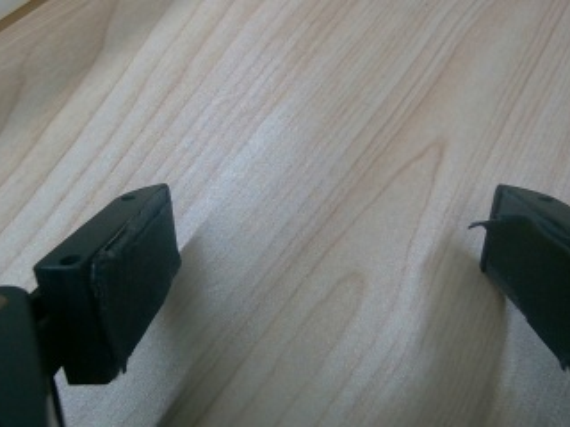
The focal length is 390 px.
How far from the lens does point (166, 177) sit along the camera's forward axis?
0.113 m

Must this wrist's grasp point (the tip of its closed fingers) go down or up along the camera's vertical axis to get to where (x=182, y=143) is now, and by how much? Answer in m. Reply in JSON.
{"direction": "up", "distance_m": 0.023}

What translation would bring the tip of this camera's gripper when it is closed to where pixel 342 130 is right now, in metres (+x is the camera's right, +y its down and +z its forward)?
(0.003, -0.027, 0.007)

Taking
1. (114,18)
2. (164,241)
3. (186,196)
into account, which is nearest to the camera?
(164,241)

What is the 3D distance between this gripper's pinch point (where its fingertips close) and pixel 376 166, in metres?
0.020

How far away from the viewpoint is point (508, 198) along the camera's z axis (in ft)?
0.253

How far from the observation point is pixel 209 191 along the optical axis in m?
0.111

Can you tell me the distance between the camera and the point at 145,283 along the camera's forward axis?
7.7cm

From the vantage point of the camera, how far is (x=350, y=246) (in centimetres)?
10.2

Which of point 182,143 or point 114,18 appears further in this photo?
point 114,18

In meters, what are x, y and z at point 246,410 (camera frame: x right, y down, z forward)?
(-0.009, 0.044, 0.087)

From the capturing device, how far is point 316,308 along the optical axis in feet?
0.314

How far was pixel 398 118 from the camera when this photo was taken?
0.390ft

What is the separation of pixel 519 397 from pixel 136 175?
0.114 metres

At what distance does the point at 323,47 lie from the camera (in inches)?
5.21

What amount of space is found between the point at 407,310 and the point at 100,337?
6.8cm

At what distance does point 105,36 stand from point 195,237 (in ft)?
0.281

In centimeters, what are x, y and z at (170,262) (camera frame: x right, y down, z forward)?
(-2.7, 1.1, 9.1)

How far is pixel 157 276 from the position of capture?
3.22 inches

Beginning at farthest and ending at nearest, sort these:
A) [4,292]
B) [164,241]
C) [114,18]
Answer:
1. [114,18]
2. [164,241]
3. [4,292]

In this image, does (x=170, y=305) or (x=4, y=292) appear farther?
(x=170, y=305)

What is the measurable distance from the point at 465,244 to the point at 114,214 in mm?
85

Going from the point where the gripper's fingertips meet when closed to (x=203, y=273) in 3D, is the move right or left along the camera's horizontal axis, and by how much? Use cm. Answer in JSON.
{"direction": "left", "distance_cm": 3.5}

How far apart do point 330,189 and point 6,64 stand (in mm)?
118

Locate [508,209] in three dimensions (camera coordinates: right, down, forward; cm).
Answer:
(4.6, -0.1, 7.7)

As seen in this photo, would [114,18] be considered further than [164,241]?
Yes

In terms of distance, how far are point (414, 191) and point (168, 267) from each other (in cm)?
6.8
